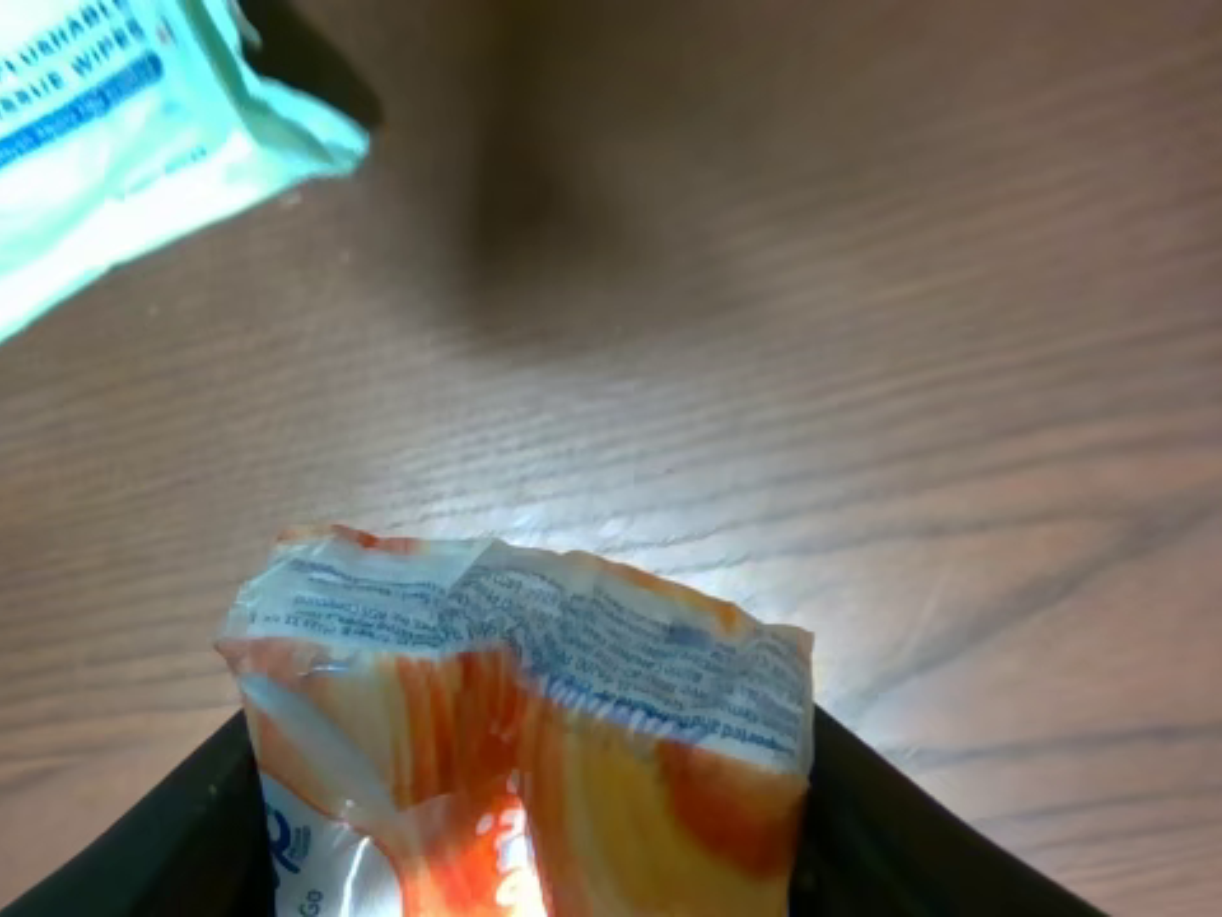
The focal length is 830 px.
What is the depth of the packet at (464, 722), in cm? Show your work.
Physical size ≈ 5.1 cm
Edges: (248, 722), (810, 722)
Apparent size = 810 - 248 = 562 px
Distance = focal length * physical size / apparent size = 830 * 5.1 / 562 = 7.5 cm
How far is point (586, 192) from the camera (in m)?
0.184
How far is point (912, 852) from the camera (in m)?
0.061
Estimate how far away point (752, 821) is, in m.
0.069
